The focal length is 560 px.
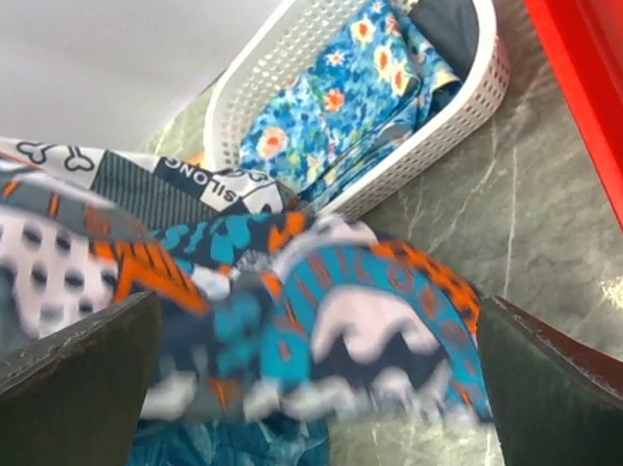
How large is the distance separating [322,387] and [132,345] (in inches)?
6.97

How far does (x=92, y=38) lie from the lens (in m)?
0.730

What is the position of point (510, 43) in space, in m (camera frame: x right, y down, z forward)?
(0.178, -0.170, 0.489)

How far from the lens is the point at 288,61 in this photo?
2.085 ft

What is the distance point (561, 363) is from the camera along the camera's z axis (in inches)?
3.63

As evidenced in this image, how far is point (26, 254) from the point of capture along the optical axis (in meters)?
0.243

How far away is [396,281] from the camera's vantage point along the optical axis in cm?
32.8

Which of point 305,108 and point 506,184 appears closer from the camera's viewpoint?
point 506,184

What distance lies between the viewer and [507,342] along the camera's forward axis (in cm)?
12.0

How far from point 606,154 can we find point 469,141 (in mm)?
172

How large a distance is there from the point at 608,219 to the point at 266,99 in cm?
41.3

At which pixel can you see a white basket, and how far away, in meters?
(295, 30), 0.610 meters

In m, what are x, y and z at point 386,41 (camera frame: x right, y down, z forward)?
(0.073, -0.186, 0.536)

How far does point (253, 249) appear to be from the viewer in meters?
0.325

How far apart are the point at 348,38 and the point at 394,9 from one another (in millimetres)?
58

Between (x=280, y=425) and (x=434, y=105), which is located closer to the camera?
(x=434, y=105)

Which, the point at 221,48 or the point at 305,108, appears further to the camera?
the point at 221,48

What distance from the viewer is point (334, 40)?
603 mm
